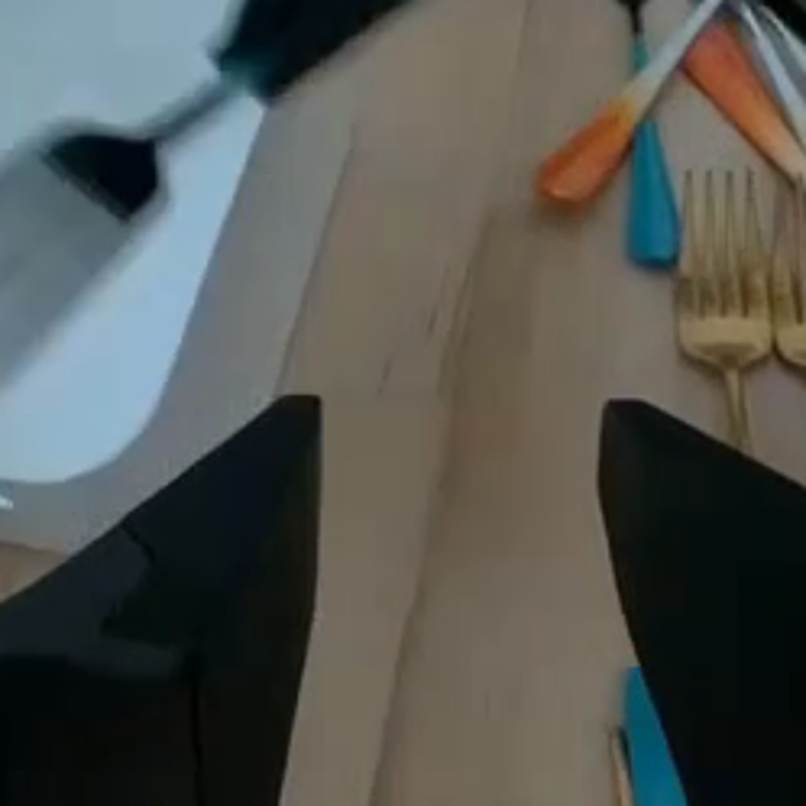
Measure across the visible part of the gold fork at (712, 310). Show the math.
Actual span ≈ 2.6 cm
Endpoints: (678, 310), (768, 310)
Span in the image = 768 − 678 = 90 px
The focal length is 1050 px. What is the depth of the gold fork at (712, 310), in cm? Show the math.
Distance from the camera = focal length × actual span ÷ span in the image = 1050 × 2.6 ÷ 90 = 30.3 cm
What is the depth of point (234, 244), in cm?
28.3
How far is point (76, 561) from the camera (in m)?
0.07
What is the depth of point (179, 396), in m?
0.26
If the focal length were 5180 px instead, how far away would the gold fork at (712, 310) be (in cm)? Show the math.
Distance from the camera = focal length × actual span ÷ span in the image = 5180 × 2.6 ÷ 90 = 149.6 cm
